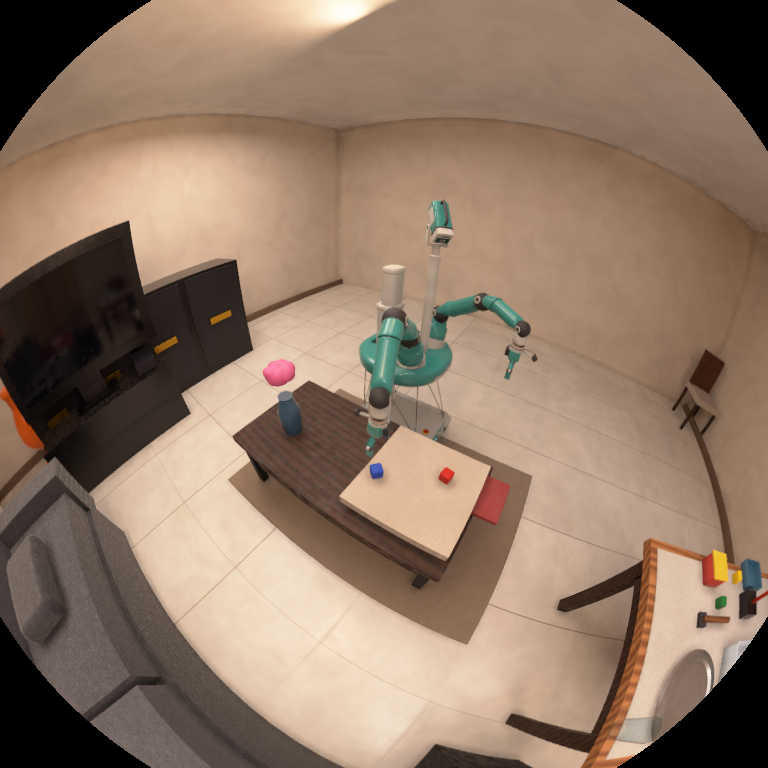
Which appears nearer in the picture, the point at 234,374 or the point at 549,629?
the point at 549,629

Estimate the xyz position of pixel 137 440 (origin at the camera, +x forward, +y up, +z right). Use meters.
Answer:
(1.516, -0.459, -2.001)

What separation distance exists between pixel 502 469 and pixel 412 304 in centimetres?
300.4

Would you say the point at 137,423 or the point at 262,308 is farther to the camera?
the point at 262,308

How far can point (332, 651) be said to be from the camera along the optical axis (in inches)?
31.28

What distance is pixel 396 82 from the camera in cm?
146.3

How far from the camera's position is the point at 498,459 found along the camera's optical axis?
176.9 centimetres

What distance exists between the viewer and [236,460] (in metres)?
1.65

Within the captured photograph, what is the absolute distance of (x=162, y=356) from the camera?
6.065 feet

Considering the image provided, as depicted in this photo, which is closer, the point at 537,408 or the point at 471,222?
the point at 537,408

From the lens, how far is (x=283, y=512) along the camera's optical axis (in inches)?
54.38

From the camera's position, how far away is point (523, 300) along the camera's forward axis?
3.24 metres

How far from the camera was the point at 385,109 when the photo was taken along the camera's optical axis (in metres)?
2.22

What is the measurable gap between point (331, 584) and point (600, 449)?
2.32 m

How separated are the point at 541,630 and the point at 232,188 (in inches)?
190.31

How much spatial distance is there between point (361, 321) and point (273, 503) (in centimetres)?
257.4

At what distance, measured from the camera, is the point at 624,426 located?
2.01 metres

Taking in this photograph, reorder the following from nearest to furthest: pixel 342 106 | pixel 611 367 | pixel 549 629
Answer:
pixel 549 629 < pixel 342 106 < pixel 611 367

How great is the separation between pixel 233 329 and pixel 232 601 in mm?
2413

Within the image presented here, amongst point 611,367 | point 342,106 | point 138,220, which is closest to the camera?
point 138,220

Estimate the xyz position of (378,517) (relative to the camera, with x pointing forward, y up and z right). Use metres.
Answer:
(0.928, -0.499, -0.021)

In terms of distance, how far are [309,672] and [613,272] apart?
4489 mm

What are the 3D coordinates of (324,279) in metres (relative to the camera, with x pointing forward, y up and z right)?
(4.520, 1.871, -1.065)
